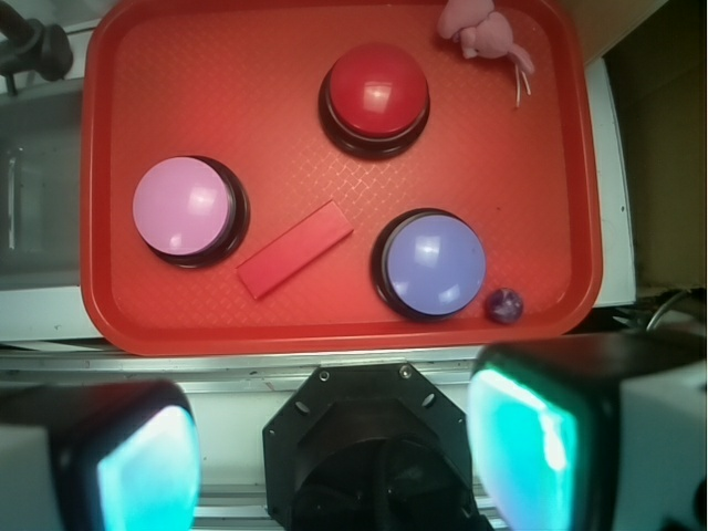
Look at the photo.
Are the camera and the blue button separated by more than 4.3 inches?
Answer:
yep
20 inches: is pixel <337, 93> farther than that from the camera?
Answer:
nope
So is the pink button further from the camera than 20 inches, would you say?
Answer:
nope
